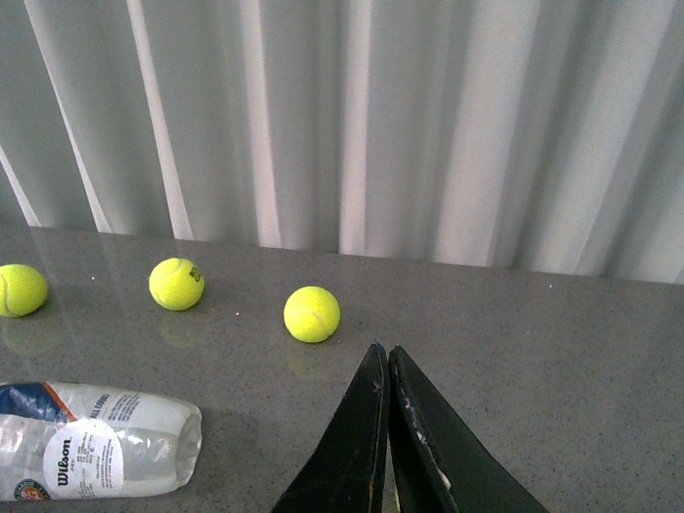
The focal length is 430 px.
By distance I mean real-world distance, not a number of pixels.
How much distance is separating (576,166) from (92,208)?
76.9 centimetres

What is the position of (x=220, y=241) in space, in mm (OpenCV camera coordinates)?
(-215, -37, 753)

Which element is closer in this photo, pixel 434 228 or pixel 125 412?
pixel 125 412

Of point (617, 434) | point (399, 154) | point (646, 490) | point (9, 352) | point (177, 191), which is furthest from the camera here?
point (177, 191)

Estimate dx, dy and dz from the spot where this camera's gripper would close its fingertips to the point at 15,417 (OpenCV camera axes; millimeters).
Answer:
(-250, 93, 212)

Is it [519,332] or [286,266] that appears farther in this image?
[286,266]

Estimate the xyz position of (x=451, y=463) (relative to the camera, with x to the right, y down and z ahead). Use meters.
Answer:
(0.017, 0.031, 0.064)

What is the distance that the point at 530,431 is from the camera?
16.33 inches

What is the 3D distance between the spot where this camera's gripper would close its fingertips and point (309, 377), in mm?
386

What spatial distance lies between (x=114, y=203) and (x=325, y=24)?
0.452m

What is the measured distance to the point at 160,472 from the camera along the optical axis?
311mm

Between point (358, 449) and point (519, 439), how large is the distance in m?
0.404

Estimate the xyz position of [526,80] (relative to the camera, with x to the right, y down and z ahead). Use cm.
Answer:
(23.6, -23.2, 54.2)

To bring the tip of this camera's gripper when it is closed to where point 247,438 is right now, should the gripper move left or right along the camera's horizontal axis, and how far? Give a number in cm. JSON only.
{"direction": "left", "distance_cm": 9.8}

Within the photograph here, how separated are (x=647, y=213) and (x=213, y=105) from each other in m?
0.674

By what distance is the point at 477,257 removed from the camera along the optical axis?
27.10 inches

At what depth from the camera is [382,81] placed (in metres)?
0.557

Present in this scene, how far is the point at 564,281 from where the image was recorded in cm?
65.6

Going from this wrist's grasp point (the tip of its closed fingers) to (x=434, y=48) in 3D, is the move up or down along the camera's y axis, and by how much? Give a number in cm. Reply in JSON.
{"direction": "up", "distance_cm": 29.8}

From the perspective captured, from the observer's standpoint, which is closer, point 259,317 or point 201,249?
point 259,317

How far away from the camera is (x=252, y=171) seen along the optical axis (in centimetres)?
66.5

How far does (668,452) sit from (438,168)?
0.428 m

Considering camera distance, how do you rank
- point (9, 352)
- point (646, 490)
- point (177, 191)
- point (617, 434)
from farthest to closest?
point (177, 191), point (9, 352), point (617, 434), point (646, 490)

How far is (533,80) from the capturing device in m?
0.548

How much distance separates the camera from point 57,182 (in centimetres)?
72.1

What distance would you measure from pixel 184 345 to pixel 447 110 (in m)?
0.463

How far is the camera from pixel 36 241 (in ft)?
2.351
